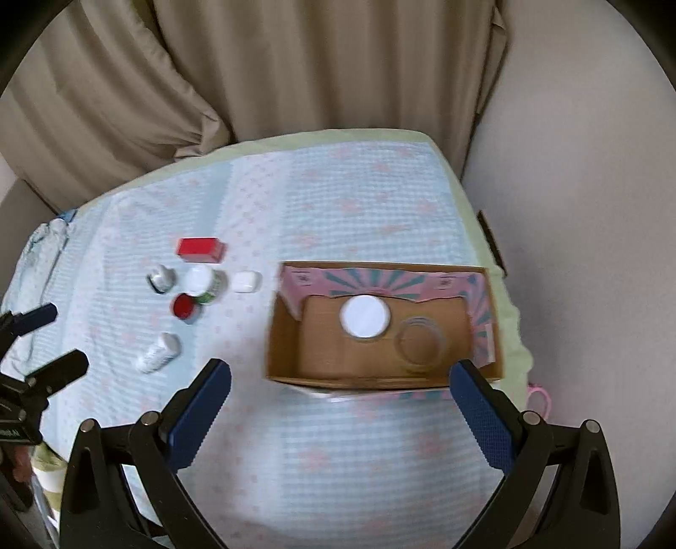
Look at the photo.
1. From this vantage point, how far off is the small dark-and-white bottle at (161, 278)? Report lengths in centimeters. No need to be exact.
46
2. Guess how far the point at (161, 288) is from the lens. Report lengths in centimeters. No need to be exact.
47
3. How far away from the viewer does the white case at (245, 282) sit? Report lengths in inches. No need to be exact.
18
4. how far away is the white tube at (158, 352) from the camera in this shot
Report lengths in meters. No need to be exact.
0.39
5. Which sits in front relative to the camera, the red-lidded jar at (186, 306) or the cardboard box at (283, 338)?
cardboard box
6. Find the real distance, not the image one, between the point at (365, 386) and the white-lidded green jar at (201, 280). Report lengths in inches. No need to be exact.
14
